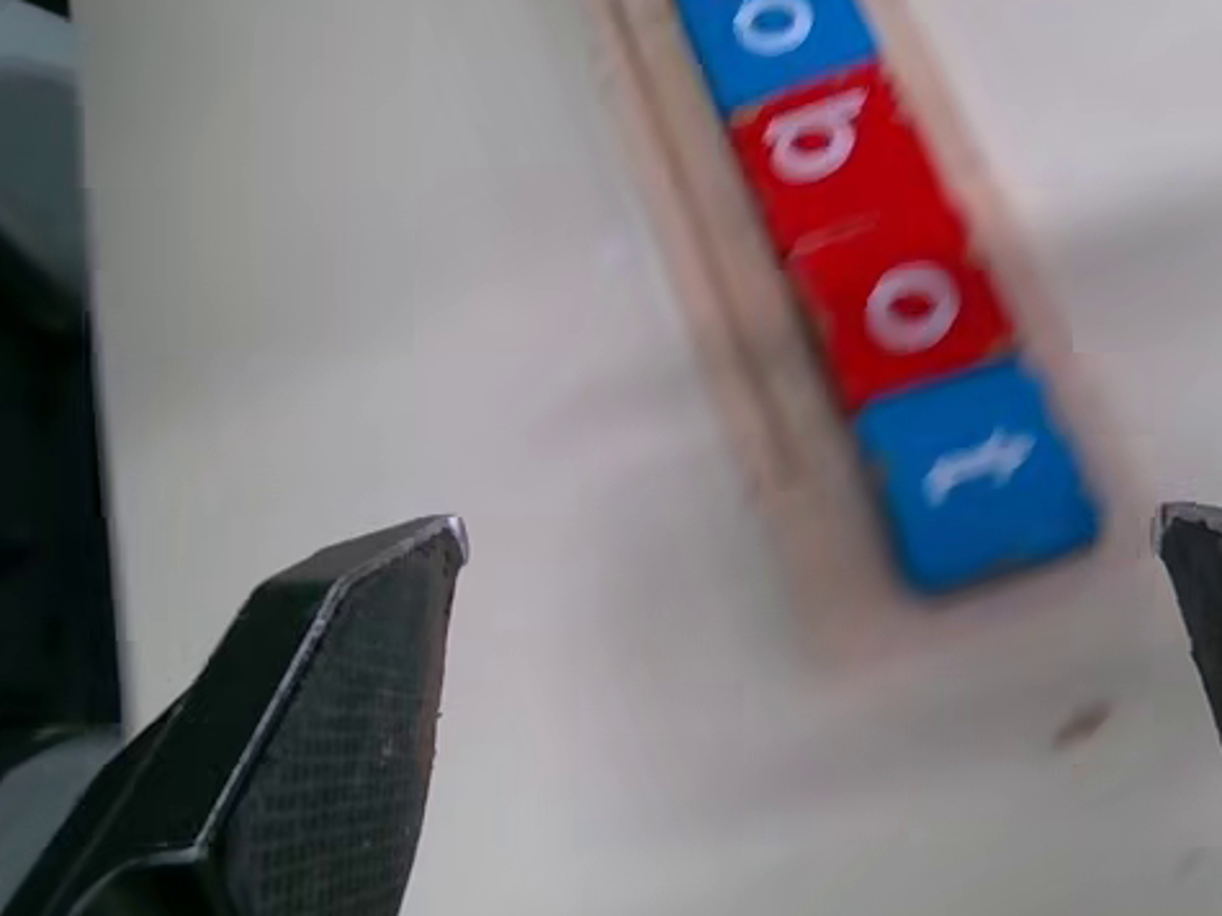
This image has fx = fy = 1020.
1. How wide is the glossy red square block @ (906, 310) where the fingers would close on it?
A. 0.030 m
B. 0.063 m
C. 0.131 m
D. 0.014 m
A
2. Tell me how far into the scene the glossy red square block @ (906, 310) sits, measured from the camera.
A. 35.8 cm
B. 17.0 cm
B
